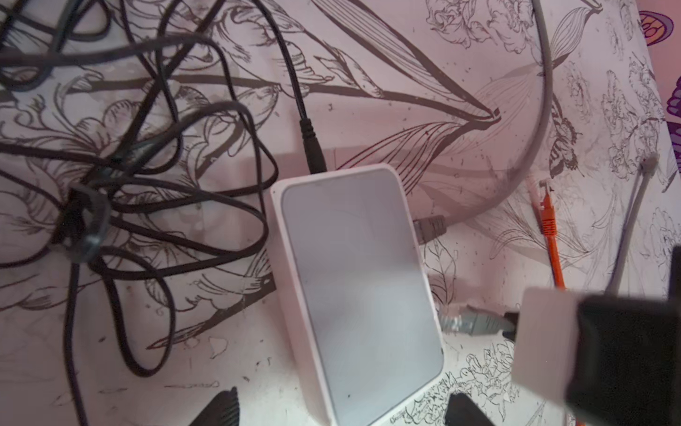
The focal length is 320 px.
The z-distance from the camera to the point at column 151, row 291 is 0.117 m.
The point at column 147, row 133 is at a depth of 0.127 m.
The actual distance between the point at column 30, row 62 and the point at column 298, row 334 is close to 0.131 m.
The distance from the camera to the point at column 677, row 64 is 0.529 m.
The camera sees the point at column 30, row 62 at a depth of 0.113 m.
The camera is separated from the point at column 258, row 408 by 0.128 m.
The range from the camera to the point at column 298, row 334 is 0.127 m.
